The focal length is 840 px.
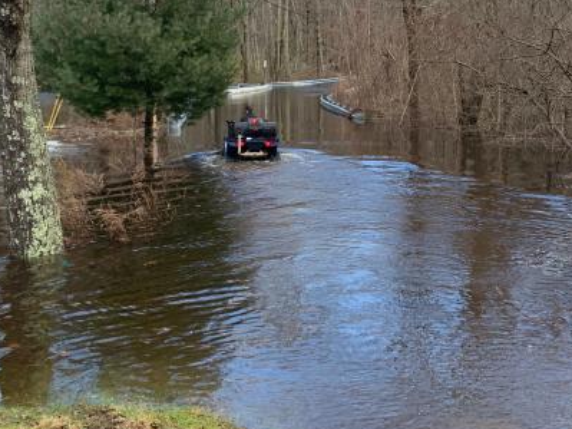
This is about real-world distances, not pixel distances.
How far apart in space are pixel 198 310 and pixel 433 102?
20.1 m

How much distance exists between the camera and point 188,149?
21.8 meters

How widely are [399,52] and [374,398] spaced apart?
24465mm

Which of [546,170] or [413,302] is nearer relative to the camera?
[413,302]

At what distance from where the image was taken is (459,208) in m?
13.8

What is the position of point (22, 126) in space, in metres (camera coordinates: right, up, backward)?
(-2.90, 0.99, -9.58)

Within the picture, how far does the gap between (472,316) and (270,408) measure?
2.85 metres

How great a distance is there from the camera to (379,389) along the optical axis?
21.9 ft

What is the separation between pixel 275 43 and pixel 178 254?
49.1 m

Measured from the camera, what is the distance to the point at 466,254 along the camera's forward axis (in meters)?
10.8

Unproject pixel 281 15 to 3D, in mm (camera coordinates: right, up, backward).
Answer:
(-306, 14073, -58548)

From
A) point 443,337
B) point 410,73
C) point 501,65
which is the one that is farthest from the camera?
point 410,73

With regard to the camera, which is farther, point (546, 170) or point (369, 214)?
point (546, 170)

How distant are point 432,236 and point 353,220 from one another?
1446mm

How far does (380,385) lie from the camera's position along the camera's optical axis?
6752 mm

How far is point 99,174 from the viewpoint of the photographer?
17.0m

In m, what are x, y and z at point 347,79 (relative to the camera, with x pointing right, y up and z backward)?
(2.78, 6.05, -37.36)

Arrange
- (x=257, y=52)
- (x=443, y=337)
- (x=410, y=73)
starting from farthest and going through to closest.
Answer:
(x=257, y=52) → (x=410, y=73) → (x=443, y=337)

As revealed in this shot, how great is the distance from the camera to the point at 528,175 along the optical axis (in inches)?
680

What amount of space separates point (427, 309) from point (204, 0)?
8.85m

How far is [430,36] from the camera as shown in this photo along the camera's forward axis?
25853mm

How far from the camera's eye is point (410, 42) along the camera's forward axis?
1063 inches

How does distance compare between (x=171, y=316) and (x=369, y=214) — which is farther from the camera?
(x=369, y=214)
